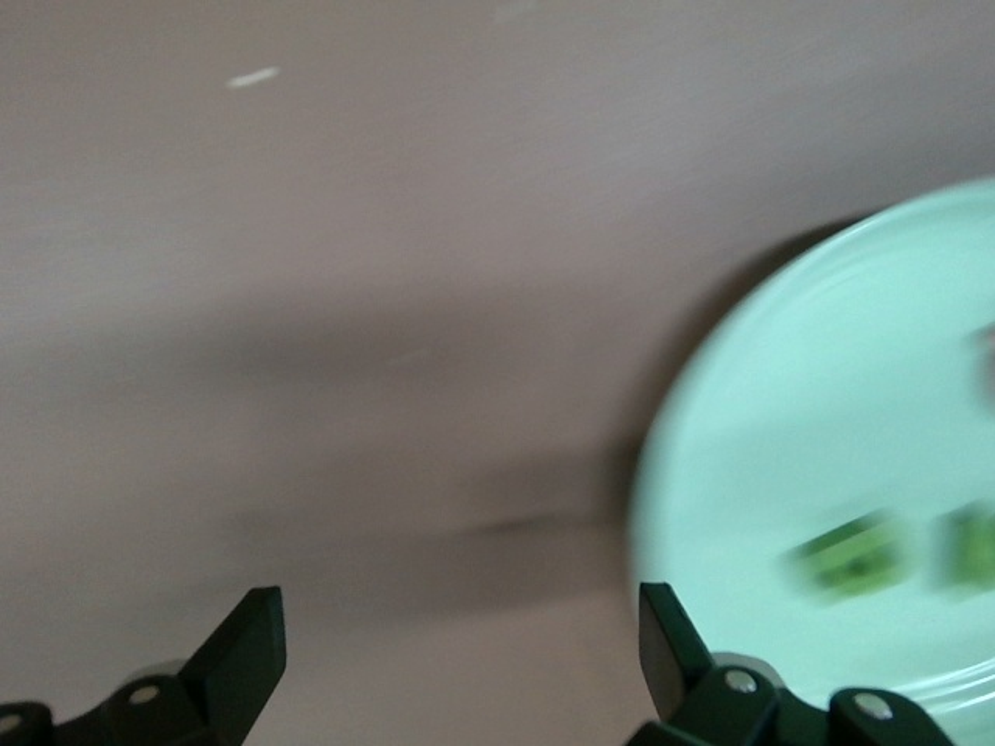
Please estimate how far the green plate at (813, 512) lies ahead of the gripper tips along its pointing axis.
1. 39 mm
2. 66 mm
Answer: 1. 39 mm
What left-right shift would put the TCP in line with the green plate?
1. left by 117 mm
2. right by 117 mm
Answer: 2. right by 117 mm
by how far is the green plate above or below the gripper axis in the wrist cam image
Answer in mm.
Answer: up by 9 mm
